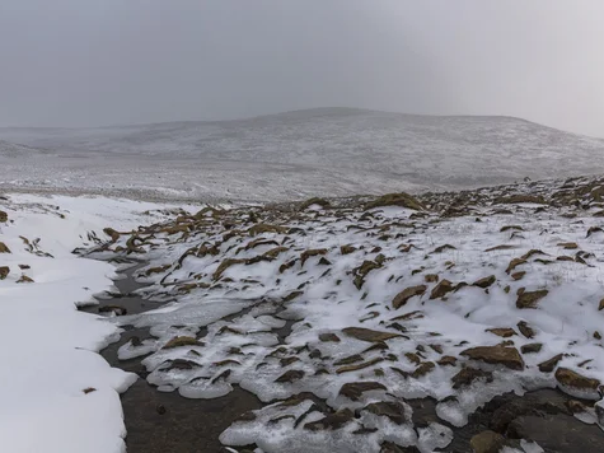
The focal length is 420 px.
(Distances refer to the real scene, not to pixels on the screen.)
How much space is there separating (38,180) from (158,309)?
3735 cm

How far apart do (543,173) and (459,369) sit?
254 feet

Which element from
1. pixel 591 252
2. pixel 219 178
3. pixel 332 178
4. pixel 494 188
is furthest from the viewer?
pixel 332 178

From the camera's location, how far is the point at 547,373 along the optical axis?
609 cm

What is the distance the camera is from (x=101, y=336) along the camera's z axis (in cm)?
807

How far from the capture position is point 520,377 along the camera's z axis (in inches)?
240

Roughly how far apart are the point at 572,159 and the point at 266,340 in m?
88.9

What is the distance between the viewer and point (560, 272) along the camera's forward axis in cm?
798

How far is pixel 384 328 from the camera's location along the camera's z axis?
7832 mm

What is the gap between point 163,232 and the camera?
20046 millimetres

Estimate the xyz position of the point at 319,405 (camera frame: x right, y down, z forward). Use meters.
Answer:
(0.23, 2.36, 5.64)

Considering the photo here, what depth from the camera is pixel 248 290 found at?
35.8 feet

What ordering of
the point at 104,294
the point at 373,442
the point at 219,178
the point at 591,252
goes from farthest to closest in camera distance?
the point at 219,178 → the point at 104,294 → the point at 591,252 → the point at 373,442

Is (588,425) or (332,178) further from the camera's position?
(332,178)

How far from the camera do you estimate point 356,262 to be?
10976 millimetres

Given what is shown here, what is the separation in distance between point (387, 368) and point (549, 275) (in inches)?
150

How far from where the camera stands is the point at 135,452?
4.85m

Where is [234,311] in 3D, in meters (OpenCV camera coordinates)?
(-1.54, 1.92, 9.57)

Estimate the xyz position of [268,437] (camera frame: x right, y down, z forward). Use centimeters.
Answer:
(-40, 251, 506)

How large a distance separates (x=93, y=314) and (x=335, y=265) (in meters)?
5.93

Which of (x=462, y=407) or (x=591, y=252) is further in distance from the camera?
(x=591, y=252)

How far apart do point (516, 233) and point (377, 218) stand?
6.01 meters

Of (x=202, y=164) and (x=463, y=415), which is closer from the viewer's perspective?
(x=463, y=415)
